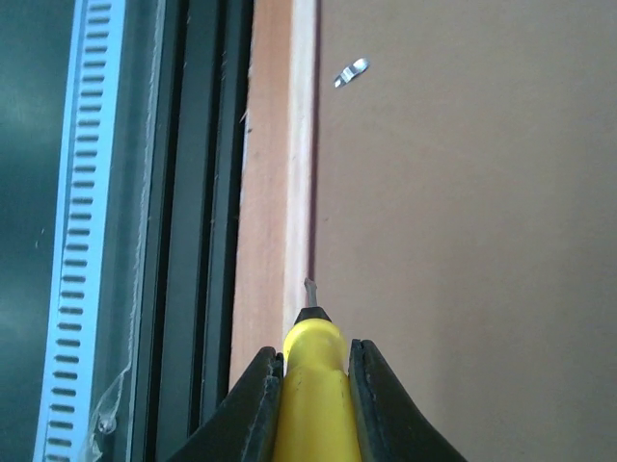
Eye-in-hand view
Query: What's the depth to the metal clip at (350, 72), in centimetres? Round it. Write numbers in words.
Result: twenty-four centimetres
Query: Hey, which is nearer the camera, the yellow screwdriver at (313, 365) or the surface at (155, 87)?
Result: the yellow screwdriver at (313, 365)
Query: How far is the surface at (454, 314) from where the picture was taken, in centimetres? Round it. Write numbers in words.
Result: twenty-two centimetres
